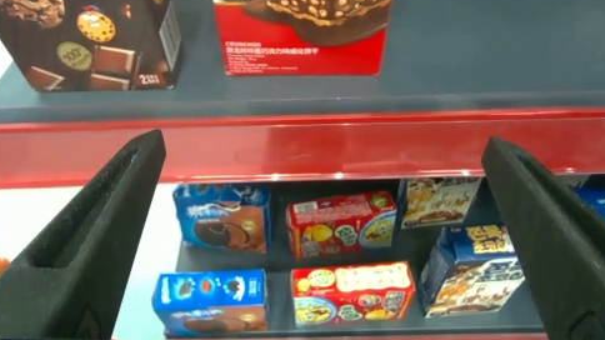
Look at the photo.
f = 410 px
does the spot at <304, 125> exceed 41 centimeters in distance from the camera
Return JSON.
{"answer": false}
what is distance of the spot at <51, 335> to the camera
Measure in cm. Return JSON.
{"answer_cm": 6}
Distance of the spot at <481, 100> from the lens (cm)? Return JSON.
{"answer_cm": 24}
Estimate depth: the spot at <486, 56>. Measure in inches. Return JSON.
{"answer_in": 10}
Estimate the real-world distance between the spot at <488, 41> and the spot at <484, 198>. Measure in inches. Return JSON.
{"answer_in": 16}
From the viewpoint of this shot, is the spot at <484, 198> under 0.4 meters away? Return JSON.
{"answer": false}
